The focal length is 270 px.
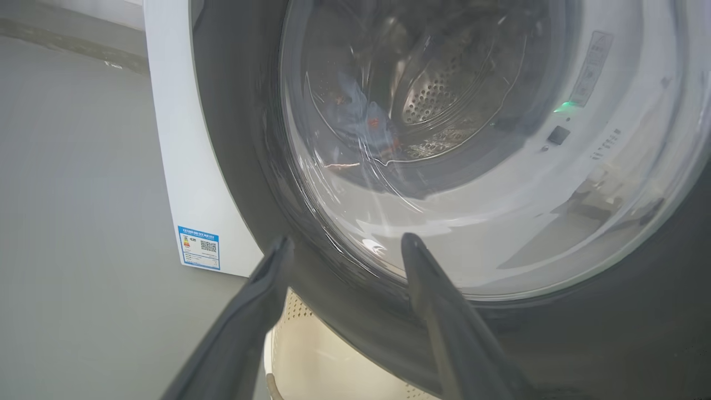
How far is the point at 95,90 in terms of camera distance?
0.79m

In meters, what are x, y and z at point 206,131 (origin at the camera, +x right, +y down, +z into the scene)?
(-0.173, -0.073, 0.313)

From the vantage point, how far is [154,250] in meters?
0.52

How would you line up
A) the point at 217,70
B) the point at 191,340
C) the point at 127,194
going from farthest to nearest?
the point at 127,194, the point at 191,340, the point at 217,70

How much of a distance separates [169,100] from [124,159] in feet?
1.66

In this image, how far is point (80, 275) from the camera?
1.461ft

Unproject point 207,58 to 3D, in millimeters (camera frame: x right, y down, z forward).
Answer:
(-135, -124, 242)

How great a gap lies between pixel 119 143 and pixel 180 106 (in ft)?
1.84

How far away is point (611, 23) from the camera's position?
256 mm

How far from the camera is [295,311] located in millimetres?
493

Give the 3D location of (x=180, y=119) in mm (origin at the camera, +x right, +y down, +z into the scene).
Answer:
(-208, -89, 315)

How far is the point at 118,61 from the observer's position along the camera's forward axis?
870 millimetres

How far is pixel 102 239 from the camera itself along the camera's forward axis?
0.50 metres

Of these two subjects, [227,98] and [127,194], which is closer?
[227,98]

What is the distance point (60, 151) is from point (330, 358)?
30.78 inches

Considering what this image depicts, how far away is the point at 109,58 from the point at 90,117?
0.971 ft

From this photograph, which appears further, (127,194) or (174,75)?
(127,194)

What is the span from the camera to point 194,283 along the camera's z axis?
19.74 inches

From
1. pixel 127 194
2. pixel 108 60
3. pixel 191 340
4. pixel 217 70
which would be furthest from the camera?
pixel 108 60

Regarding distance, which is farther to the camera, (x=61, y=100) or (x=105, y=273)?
(x=61, y=100)

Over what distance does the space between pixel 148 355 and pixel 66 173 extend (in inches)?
18.90

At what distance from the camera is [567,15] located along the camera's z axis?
0.840 feet

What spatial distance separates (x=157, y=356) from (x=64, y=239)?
0.30 meters
